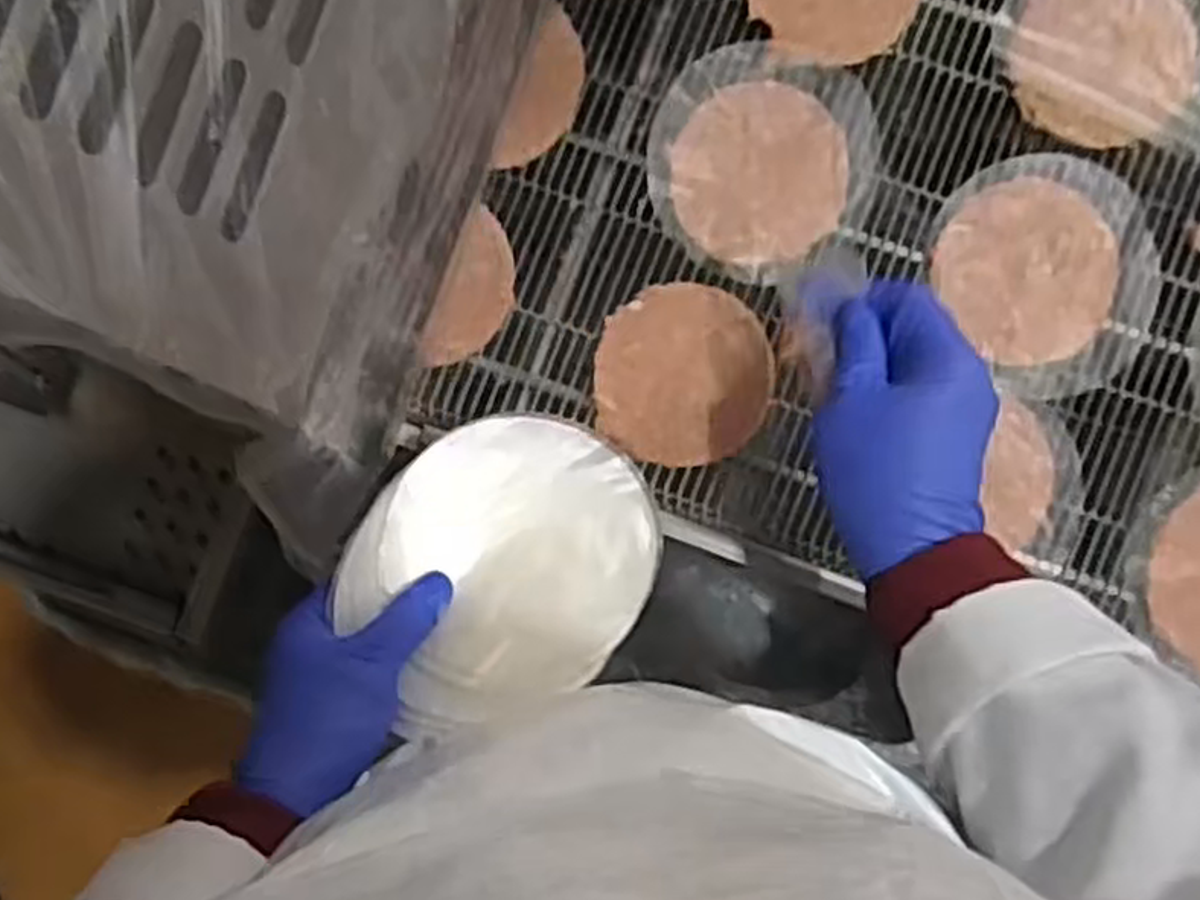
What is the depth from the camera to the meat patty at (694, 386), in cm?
57.6
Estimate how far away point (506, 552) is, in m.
0.49
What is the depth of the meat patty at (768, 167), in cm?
57.3
